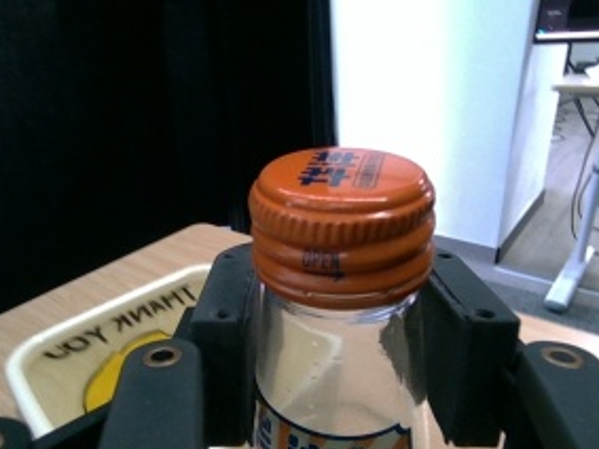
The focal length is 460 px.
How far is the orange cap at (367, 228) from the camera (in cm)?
7.2
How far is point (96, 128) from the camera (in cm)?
139.3
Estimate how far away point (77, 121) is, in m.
1.34
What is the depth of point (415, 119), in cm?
179.6
